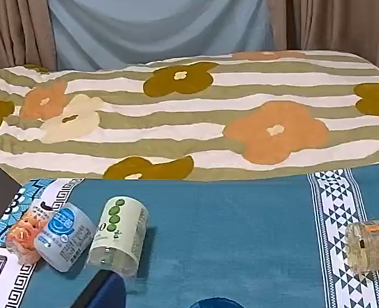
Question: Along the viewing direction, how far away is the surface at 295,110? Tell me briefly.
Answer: Estimated at 97.8cm.

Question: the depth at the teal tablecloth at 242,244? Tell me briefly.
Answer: That's 41.7cm.

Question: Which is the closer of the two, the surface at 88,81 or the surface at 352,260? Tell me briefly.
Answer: The surface at 352,260 sits closer.

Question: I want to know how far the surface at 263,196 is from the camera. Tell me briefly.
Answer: I'd say 48.0cm.

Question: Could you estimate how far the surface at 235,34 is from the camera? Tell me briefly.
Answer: I'd say 159.7cm.

